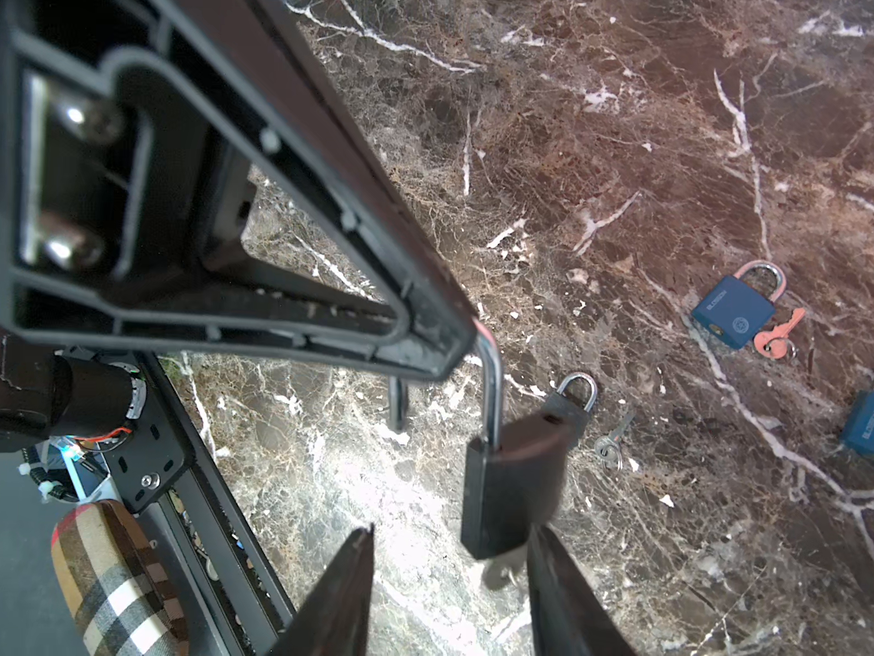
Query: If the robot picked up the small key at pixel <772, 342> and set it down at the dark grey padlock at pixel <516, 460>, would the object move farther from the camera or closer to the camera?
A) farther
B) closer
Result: B
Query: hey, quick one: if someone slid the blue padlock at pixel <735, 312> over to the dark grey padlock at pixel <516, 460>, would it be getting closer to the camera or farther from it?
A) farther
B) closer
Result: B
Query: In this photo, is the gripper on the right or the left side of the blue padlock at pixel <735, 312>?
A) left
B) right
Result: A
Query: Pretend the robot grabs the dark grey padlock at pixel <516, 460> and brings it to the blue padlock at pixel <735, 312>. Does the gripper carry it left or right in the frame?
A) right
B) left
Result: A
